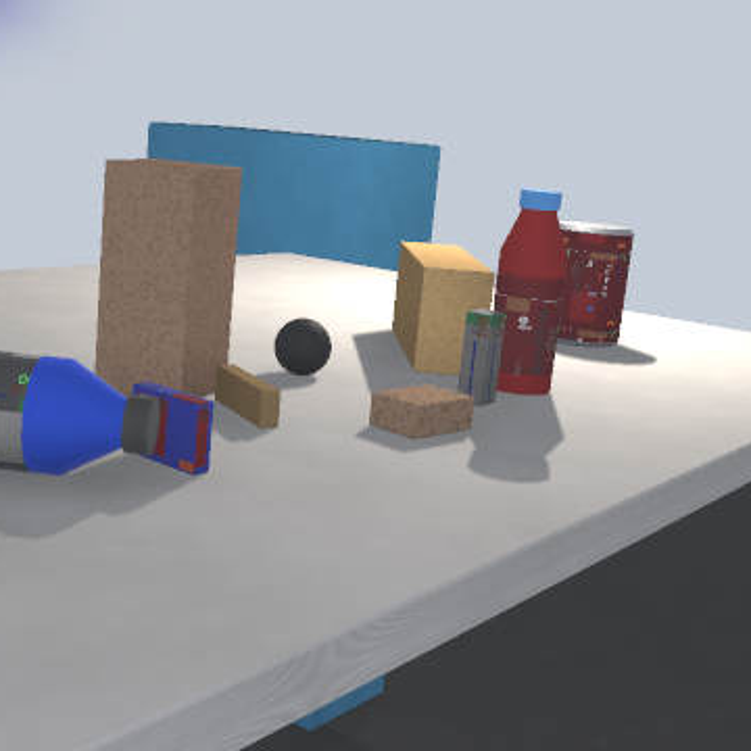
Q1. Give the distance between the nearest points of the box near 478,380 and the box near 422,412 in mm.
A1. 58

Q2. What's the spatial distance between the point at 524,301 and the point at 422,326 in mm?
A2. 89

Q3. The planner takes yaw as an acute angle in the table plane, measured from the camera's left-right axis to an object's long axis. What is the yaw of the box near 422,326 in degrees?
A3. 86

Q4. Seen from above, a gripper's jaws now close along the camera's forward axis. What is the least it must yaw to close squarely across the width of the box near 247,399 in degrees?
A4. 61

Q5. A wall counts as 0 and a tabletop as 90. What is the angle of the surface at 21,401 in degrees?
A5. 26

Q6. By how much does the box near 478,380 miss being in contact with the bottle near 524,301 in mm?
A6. 37

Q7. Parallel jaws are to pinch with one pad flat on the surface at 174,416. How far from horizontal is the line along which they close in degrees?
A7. 0

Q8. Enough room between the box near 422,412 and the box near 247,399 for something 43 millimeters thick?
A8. Yes

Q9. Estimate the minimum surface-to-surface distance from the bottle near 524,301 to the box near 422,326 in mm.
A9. 10

